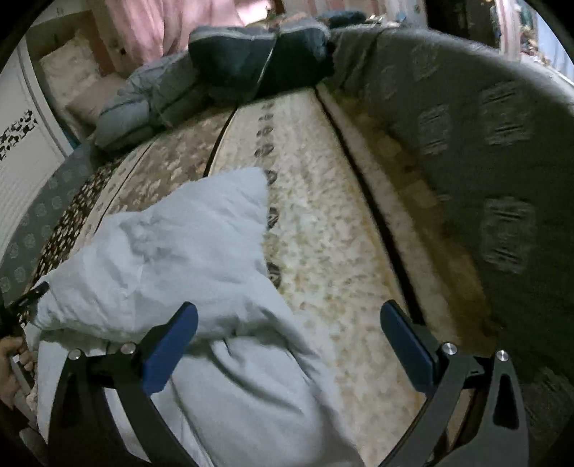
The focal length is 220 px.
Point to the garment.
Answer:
(172, 252)

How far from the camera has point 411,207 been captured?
0.794ft

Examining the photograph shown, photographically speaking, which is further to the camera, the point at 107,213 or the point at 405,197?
the point at 107,213

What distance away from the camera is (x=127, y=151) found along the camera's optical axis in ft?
2.915

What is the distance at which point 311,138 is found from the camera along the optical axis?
41.2 cm

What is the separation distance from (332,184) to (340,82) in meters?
0.473

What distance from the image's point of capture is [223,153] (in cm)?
48.5

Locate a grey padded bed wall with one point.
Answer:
(504, 180)

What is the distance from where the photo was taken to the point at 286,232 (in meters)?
0.270

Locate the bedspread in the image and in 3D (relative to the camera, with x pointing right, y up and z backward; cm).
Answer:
(323, 216), at (4.5, 2.1, -27.2)

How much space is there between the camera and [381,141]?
331 millimetres

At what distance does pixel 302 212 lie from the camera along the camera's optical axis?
286 mm

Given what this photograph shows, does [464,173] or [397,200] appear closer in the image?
[464,173]

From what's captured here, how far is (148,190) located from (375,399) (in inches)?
24.34

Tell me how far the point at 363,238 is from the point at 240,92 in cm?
73.1

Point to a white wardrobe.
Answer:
[20, 155]

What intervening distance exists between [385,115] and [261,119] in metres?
0.346

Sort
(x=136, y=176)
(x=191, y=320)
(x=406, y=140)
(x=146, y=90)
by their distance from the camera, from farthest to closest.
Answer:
1. (x=146, y=90)
2. (x=136, y=176)
3. (x=406, y=140)
4. (x=191, y=320)

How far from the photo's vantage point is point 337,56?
0.550 m

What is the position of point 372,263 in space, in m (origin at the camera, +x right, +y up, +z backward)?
(0.088, -0.030, -0.215)

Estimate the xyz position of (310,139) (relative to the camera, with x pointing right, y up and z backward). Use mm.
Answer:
(47, 184, -409)
